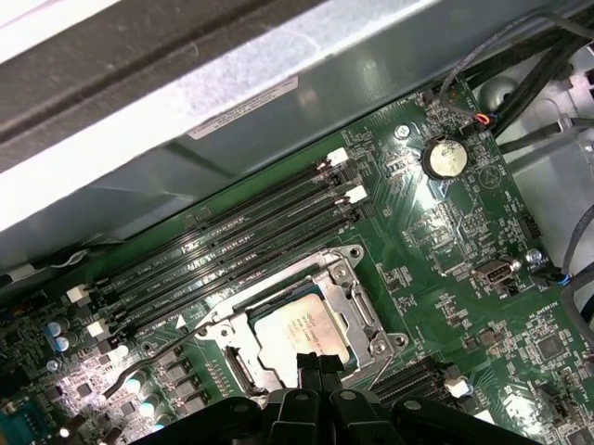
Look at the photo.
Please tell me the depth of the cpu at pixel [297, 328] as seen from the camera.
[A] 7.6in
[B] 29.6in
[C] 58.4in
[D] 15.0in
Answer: A
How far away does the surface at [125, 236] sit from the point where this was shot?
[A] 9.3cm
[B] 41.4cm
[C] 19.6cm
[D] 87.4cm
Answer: C
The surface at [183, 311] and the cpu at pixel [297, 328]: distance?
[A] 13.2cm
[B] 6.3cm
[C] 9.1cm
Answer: B
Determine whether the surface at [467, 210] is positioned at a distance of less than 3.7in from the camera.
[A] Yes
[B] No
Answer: B
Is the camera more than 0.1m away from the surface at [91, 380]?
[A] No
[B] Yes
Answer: B
